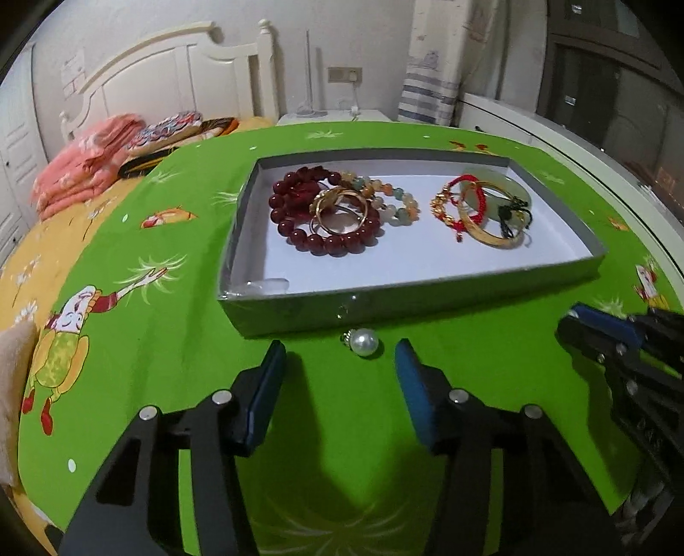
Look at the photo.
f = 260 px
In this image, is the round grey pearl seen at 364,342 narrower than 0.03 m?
yes
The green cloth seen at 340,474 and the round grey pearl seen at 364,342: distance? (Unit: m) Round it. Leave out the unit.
0.06
